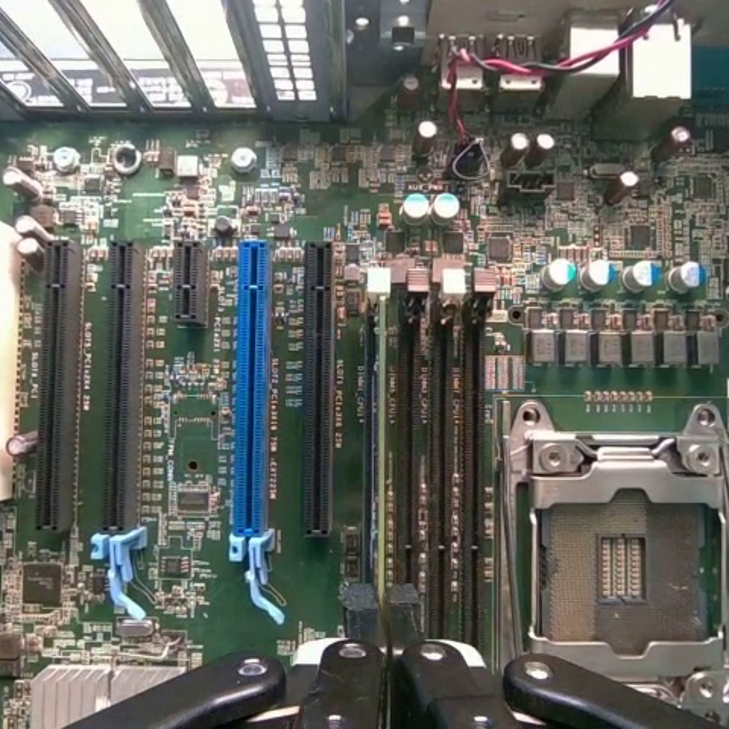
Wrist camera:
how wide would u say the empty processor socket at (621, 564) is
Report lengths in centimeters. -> 4.8 cm
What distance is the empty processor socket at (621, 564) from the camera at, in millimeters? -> 186 mm
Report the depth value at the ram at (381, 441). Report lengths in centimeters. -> 18.2 cm
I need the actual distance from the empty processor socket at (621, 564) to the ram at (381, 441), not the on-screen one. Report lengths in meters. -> 0.085 m
